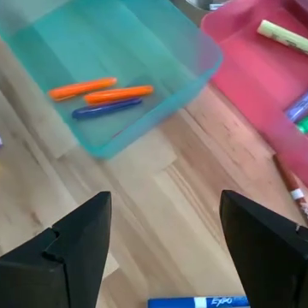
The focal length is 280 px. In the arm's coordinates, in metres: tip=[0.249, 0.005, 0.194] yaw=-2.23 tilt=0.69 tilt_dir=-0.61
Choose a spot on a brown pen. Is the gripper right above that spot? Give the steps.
Brown pen: pixel (293, 196)
Spot straight below the gripper: (159, 231)
Gap right in the image ≈ 0.155 m
Gap up in the image ≈ 0.039 m
Image right, in the arm's axes = (cos(yaw), sin(yaw)) = (cos(-2.23), sin(-2.23)) = (-0.612, -0.790)
Image up, in the arm's axes = (-sin(yaw), cos(yaw)) = (0.790, -0.612)
Move = gap right × image right + gap up × image up = 0.155 × (-0.612, -0.790) + 0.039 × (0.790, -0.612) = (-0.064, -0.146) m
Goal = tip + move = (0.249, 0.005) + (-0.064, -0.146) = (0.185, -0.141) m
Length of the move = √((-0.064)² + (-0.146)²) = 0.159 m
Lined up (within 0.02 m)? 0.159 ≥ 0.02, so no
